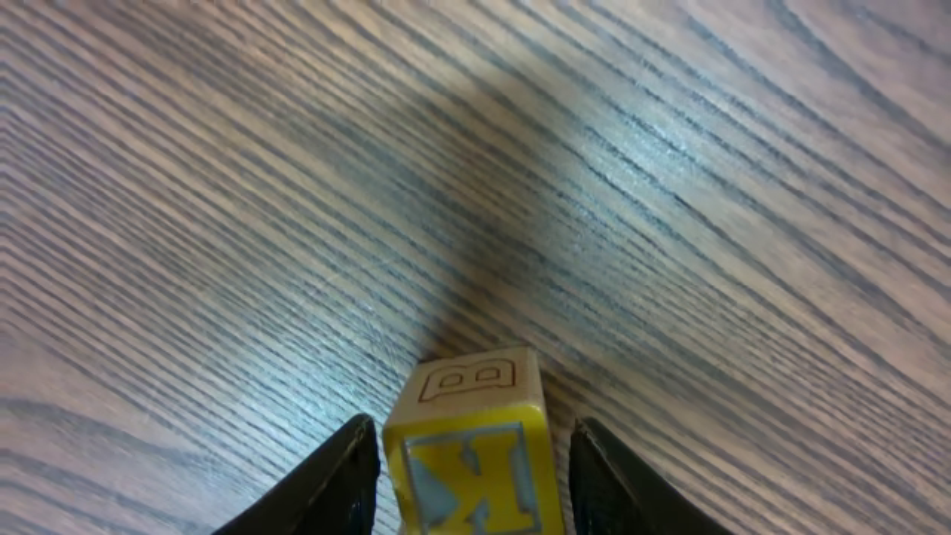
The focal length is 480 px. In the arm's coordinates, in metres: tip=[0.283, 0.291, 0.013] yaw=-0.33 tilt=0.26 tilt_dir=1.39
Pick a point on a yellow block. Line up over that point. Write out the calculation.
Yellow block: pixel (476, 445)
Going straight down, the gripper lands at: (470, 442)
Error right in the picture ≈ 0.001 m
Error up in the picture ≈ 0.006 m
Picture right, in the arm's axes = (cos(yaw), sin(yaw)) = (cos(-0.33), sin(-0.33)) = (0.946, -0.324)
Picture up, in the arm's axes = (-sin(yaw), cos(yaw)) = (0.324, 0.946)
Move = error right * picture right + error up * picture up = 0.001 * (0.946, -0.324) + 0.006 * (0.324, 0.946) = (0.003, 0.005) m
Target = tip + move = (0.283, 0.291) + (0.003, 0.005) = (0.286, 0.296) m
Length of the move = sqrt(0.003^2 + 0.005^2) = 0.006 m
Lined up already (within 0.02 m)? 0.006 < 0.02, so yes
